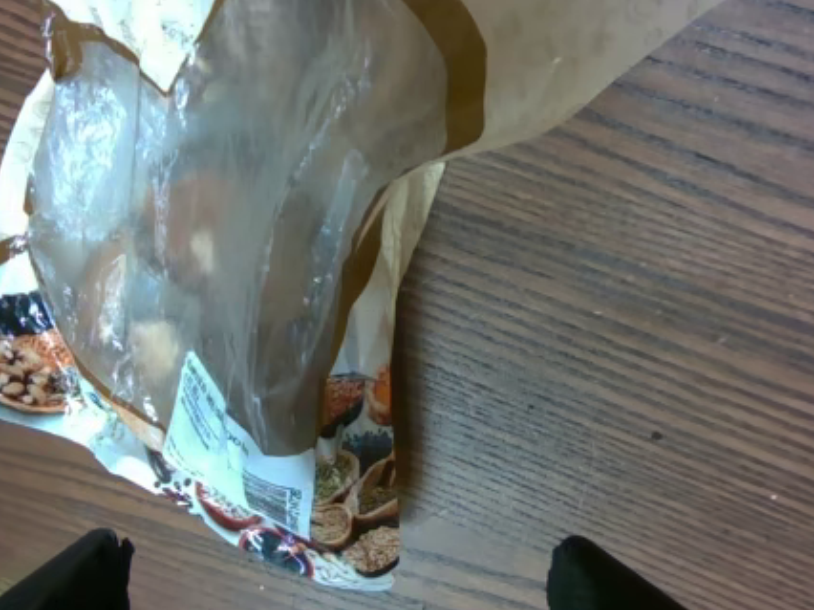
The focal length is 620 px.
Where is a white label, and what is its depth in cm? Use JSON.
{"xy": [266, 482], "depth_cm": 13.9}
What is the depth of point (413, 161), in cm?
10.6
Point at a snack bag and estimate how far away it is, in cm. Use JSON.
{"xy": [243, 123], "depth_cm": 11.3}
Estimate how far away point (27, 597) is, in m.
0.071
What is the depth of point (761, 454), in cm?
15.1
